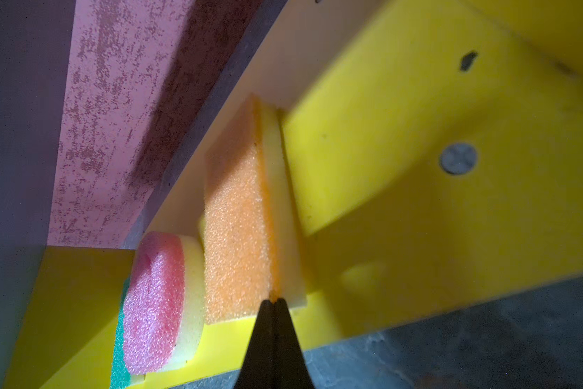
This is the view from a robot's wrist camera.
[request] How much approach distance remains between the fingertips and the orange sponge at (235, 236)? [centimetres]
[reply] 4.3 cm
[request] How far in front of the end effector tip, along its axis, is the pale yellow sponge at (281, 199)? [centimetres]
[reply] 4.7 cm
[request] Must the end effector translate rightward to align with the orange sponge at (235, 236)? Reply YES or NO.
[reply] NO
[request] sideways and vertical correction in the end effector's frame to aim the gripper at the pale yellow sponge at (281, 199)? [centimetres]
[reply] 0.9 cm to the right, 2.1 cm up
